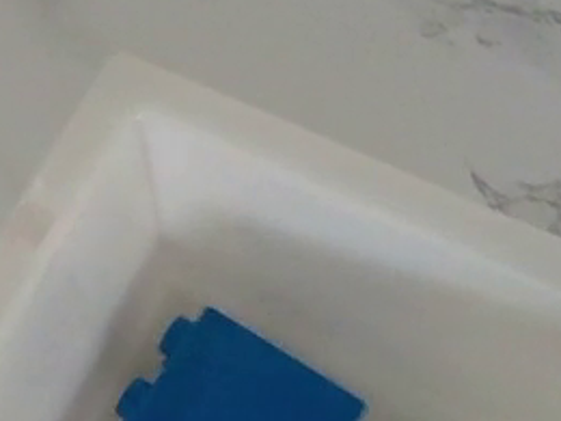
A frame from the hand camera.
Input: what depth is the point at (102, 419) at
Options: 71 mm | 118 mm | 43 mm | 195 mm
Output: 195 mm
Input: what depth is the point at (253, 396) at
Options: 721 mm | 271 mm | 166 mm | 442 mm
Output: 166 mm
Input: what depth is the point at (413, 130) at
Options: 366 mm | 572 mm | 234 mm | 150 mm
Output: 234 mm
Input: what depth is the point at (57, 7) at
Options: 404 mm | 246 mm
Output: 246 mm
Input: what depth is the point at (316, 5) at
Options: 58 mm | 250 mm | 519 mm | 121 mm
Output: 250 mm
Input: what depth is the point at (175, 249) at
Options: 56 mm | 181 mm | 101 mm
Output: 181 mm
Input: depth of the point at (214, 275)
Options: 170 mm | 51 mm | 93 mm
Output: 170 mm
